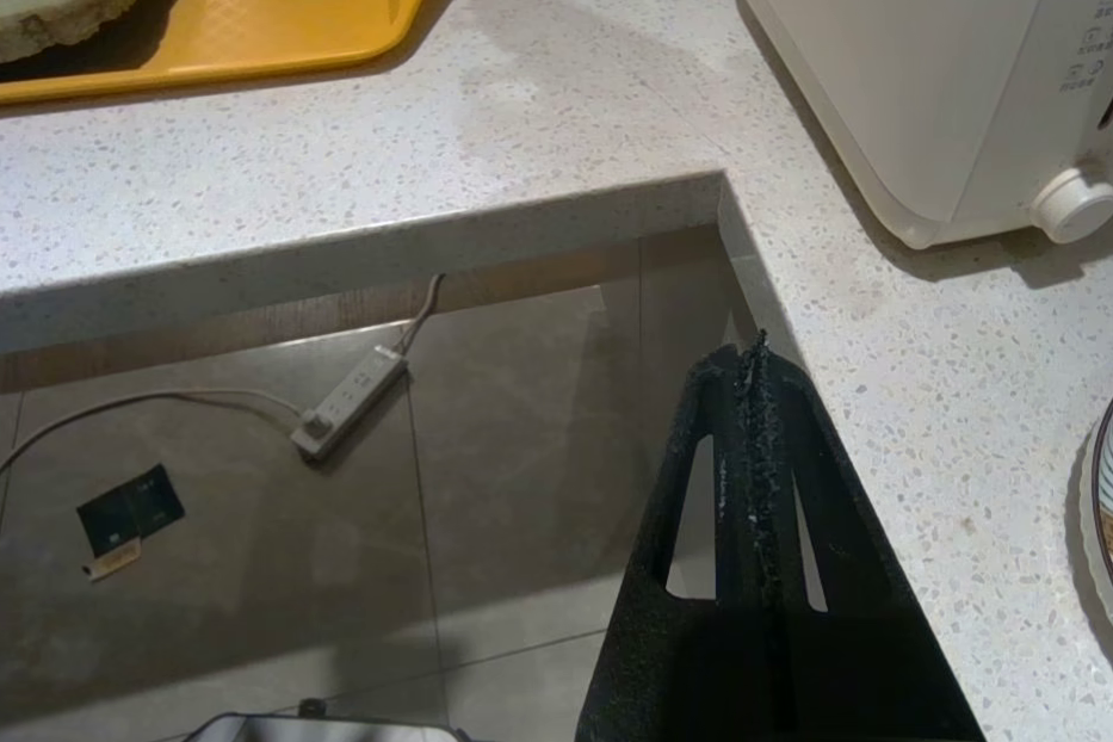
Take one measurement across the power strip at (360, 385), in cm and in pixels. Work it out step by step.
Actual span ≈ 21.7 cm
Endpoints: (301, 450), (393, 350)
Span in the image = √((393 - 301)² + (450 - 350)²) = 136 px
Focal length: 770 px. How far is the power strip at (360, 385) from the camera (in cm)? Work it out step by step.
Depth = focal length · actual span / span in the image = 770 · 21.7 / 136 = 122.9 cm
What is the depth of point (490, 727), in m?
1.036
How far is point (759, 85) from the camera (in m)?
0.399
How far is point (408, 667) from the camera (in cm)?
107.0
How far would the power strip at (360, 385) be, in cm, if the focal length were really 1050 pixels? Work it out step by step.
Depth = focal length · actual span / span in the image = 1050 · 21.7 / 136 = 167.5 cm
